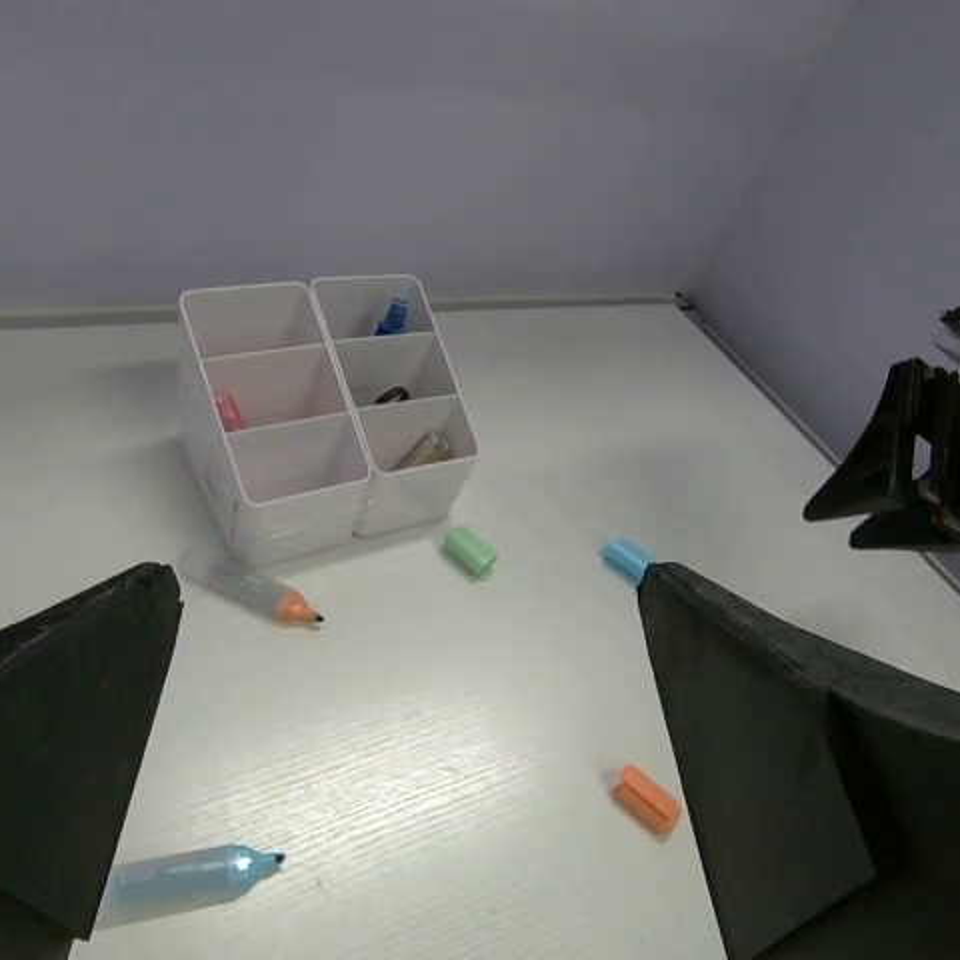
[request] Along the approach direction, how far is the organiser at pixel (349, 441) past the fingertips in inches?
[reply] 11.8
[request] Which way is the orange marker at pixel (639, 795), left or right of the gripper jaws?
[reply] right
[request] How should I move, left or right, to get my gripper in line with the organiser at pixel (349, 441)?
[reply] left
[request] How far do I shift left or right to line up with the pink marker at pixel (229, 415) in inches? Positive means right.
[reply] -5.5
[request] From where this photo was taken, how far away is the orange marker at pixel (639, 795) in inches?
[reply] 19.5
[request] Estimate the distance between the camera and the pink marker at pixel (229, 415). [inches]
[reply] 21.6
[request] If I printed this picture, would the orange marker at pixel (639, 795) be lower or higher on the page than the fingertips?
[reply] lower
